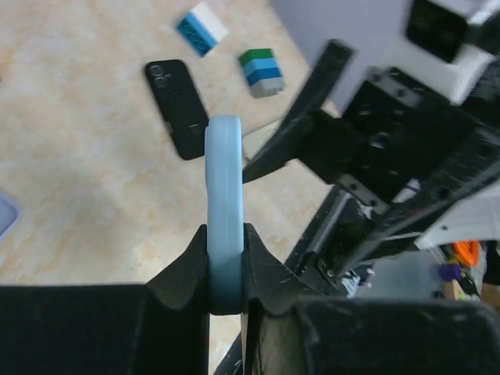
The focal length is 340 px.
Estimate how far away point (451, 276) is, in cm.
84.4
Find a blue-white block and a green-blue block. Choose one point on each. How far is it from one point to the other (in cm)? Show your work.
Blue-white block: pixel (201, 27), depth ≈ 53.2 cm
Green-blue block: pixel (261, 70), depth ≈ 59.5 cm
Offset across the image ≈ 11.0 cm
Depth offset = 59.5 − 53.2 = 6.3 cm
Distance = √(offset across the image² + depth offset²) = √(11.0² + 6.3²) = 12.7 cm
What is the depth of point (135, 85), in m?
0.47
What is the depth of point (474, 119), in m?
0.20
